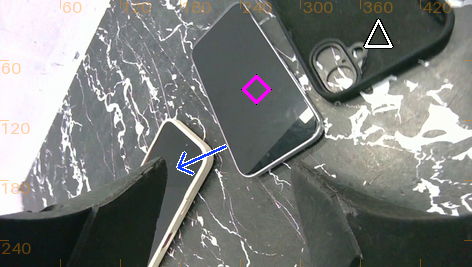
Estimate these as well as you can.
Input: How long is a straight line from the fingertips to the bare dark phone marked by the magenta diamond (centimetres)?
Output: ~6.8 cm
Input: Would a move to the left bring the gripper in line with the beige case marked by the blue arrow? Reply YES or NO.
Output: YES
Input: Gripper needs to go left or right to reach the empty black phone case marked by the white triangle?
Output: Right
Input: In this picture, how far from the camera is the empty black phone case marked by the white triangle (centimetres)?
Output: ~14.3 cm
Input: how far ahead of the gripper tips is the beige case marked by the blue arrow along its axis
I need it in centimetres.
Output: ~3.9 cm
